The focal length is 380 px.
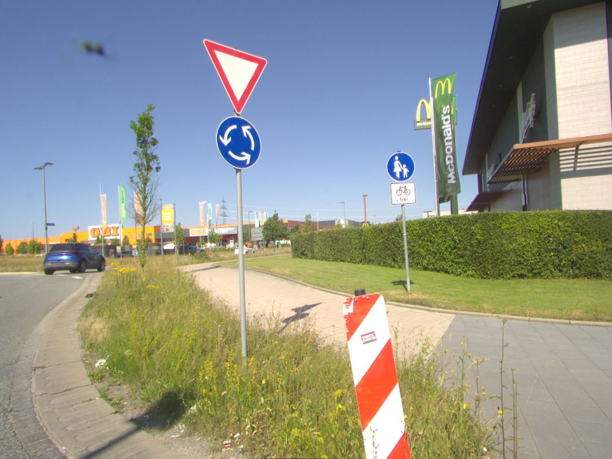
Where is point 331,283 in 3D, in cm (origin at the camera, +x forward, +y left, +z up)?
(1005, -68, -139)

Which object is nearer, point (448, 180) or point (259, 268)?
point (259, 268)

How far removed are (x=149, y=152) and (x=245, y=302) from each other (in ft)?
28.3

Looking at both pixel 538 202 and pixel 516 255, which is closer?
pixel 516 255

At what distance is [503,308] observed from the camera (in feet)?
20.9

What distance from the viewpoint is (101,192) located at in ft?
153

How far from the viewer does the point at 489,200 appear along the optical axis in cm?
3479

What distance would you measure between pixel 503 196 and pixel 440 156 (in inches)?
367

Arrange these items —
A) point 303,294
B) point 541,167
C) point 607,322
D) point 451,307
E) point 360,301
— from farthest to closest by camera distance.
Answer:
point 541,167
point 303,294
point 360,301
point 451,307
point 607,322

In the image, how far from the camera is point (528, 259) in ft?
30.8

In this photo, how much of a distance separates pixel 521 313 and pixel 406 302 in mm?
1942

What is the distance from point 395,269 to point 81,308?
9775 millimetres

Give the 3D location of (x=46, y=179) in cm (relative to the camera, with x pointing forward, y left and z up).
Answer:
(2572, 1809, 330)

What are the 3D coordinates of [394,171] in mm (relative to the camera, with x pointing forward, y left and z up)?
(7867, -1843, 1145)

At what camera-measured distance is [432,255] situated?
38.6 feet

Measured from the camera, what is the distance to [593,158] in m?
13.6

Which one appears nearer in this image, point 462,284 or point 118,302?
point 118,302

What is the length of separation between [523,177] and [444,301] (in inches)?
654

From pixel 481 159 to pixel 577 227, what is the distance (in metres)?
35.2

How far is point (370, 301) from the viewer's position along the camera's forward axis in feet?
24.8

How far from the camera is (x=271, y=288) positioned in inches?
396

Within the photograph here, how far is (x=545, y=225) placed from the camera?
9.15m

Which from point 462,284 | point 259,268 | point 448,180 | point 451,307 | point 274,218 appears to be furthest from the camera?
point 274,218
